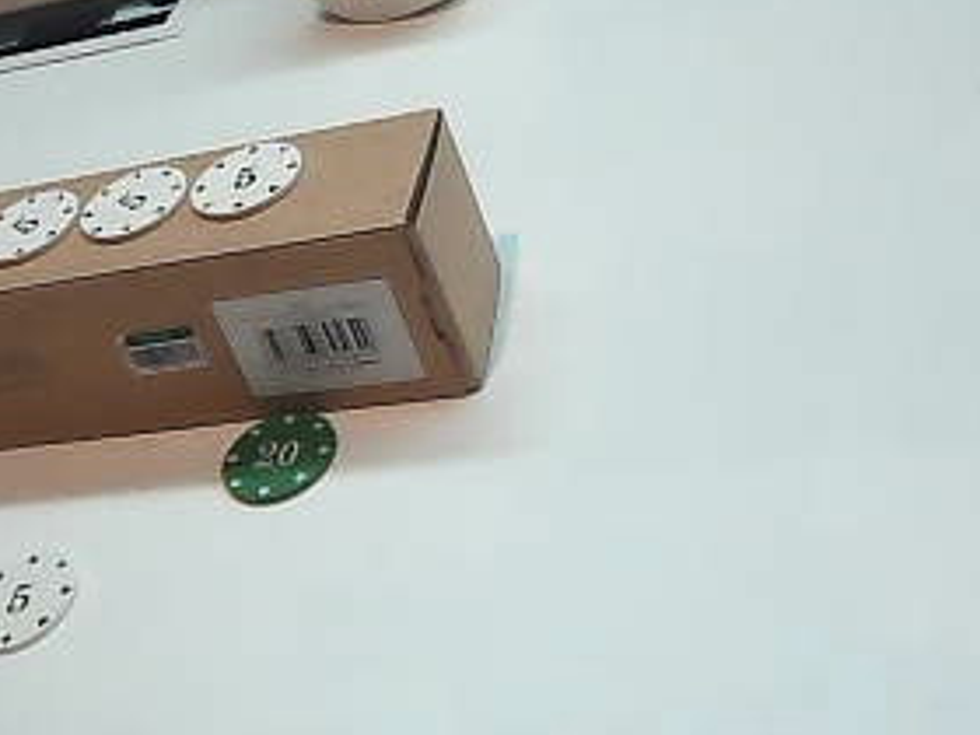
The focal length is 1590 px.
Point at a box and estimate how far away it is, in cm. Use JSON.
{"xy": [96, 309], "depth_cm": 51.4}
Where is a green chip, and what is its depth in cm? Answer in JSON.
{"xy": [274, 460], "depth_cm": 50.4}
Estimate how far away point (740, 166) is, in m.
0.54
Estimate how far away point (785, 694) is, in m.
0.37
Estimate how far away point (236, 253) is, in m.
0.48
